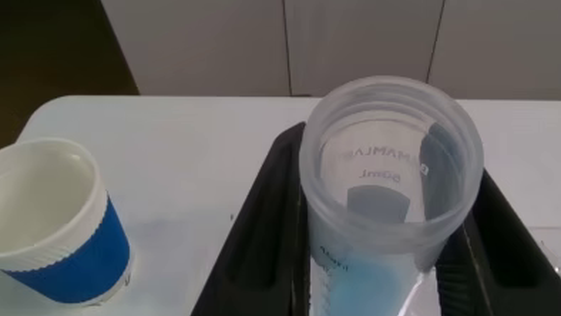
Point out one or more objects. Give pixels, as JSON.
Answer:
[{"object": "tube", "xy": [373, 246]}]

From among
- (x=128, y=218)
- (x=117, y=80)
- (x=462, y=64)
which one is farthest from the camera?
(x=117, y=80)

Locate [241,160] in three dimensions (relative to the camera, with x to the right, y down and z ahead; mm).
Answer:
(-29, 2, 360)

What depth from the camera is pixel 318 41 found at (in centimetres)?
119.0

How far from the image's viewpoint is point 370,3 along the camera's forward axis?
1.101 meters

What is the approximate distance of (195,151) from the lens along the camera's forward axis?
0.369m

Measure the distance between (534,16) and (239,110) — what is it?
0.825 meters

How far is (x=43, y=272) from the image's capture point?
0.245 metres

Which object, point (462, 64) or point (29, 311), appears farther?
point (462, 64)

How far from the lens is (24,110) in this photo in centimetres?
153.0

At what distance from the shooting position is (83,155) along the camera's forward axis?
0.256 meters

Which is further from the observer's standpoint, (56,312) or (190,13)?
(190,13)

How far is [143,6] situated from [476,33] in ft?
2.492

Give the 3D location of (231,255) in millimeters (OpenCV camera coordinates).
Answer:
(-9, 18, 86)

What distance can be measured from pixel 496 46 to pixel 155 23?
78.4cm

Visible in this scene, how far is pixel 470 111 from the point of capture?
36.9cm

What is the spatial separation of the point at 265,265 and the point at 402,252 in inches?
1.02

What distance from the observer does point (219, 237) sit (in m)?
0.320
